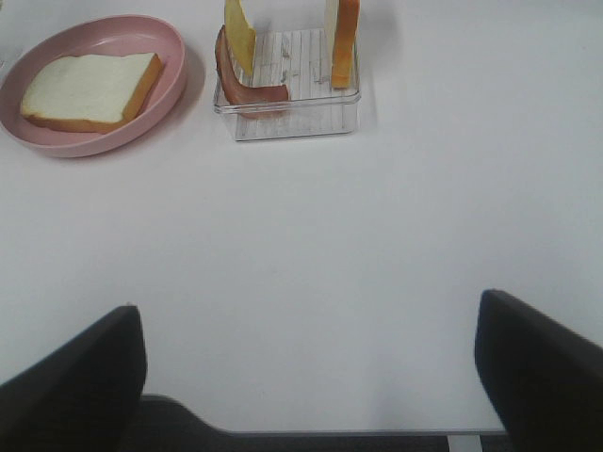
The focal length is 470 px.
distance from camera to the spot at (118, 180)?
It's 45.1 centimeters away.

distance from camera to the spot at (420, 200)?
It's 39.5 centimeters away.

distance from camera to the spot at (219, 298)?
It's 36.7 centimeters away.

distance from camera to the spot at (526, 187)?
It's 38.9 centimeters away.

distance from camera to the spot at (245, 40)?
It's 51.1 centimeters away.

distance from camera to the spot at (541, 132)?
It's 42.0 centimeters away.

